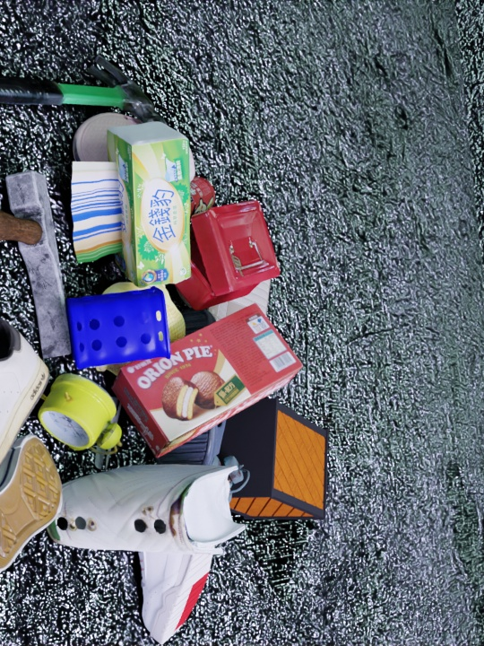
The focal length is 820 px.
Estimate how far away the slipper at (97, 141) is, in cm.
115.5
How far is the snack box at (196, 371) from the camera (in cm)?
108.4
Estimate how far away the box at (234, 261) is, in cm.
121.4
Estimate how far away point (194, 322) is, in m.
1.128
